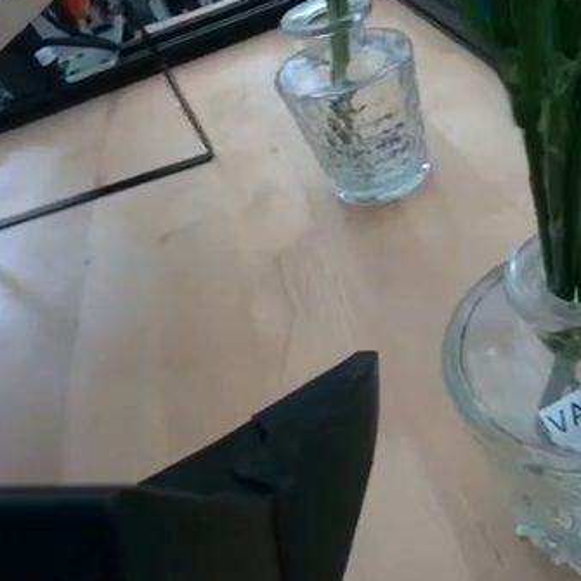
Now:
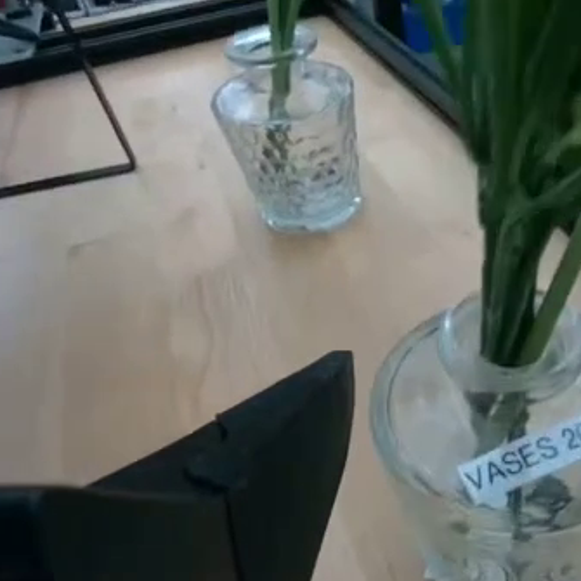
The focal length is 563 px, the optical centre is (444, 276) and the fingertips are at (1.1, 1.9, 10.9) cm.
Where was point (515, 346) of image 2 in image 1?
out of view
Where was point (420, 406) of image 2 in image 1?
[493, 352]
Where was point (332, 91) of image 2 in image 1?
[391, 54]
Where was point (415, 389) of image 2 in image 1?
[487, 336]
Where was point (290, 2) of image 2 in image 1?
out of view
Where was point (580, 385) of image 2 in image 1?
out of view
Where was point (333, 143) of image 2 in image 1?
[396, 108]
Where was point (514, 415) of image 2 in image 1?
out of view
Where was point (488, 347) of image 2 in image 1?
[554, 277]
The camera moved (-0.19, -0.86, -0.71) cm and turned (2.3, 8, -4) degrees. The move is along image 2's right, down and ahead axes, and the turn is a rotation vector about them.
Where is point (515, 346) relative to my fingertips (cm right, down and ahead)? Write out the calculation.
Match in image 1: out of view, so can't triangulate
Depth by eye ~ 11.6 cm
Right of the camera = (x - centre x) * depth / focal length = (515 - 444) * 11.6 / 563 = 1.5 cm
Down from the camera = (y - centre y) * depth / focal length = (346 - 276) * 11.6 / 563 = 1.4 cm
From the fingertips = (right, down, depth) - fingertips = (1.5, 1.4, 11.6) - (1.1, 1.9, 10.9) = (0.4, -0.5, 0.7) cm
Between the fingers? maybe
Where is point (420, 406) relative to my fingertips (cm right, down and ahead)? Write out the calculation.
Match in image 1: (493, 352)
Lens distortion: small
With the camera's turn undone = (493, 352) rotated by (-2.3, -8, 4) degrees = (408, 376)
Disparity in y = 376 - 406 = -30 px
Pixels from centre = 376 - 276 = 100 px
Depth = (focal length * move down - pixels from centre * move ahead) / disparity = (563 * (-0.86) - 100 * (-0.71)) / (-30) = (-484.18 - (-71)) / (-30) = -413.18 / (-30) = 13.8 cm
Right of the camera = (x - centre x) * depth / focal length = (420 - 444) * 13.8 / 563 = -0.6 cm
Down from the camera = (y - centre y) * depth / focal length = (406 - 276) * 13.8 / 563 = 3.2 cm
From the fingertips = (right, down, depth) - fingertips = (-0.6, 3.2, 13.8) - (1.1, 1.9, 10.9) = (-1.7, 1.3, 2.9) cm
Between the fingers? no
